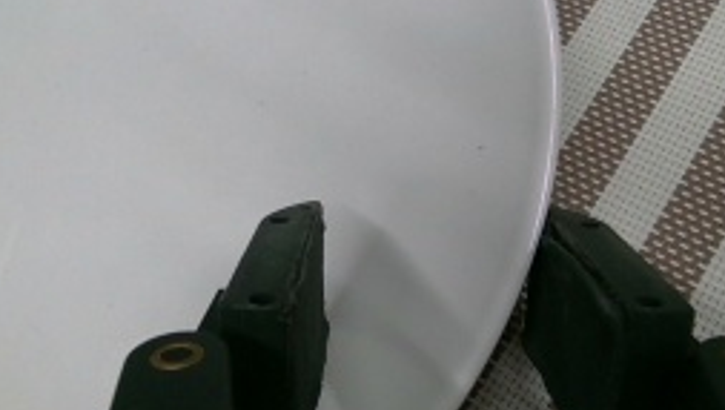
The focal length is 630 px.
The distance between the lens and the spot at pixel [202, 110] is 14.5 centimeters.
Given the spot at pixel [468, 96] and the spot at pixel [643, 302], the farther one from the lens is the spot at pixel [468, 96].
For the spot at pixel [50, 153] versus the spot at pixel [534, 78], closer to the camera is the spot at pixel [534, 78].
